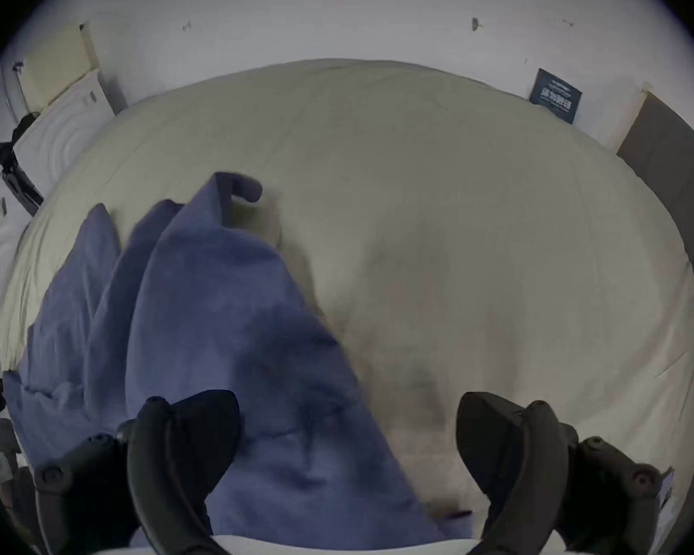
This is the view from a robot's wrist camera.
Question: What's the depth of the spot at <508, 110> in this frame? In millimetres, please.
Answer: It's roughly 313 mm from the lens.

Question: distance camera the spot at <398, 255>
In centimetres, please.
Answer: I'd estimate 14.2 cm.

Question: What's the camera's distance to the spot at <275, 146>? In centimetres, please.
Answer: Estimated at 21.0 cm.

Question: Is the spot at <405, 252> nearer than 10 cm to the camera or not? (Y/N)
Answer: N

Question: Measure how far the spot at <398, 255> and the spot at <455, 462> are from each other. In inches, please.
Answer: ~4.8 in

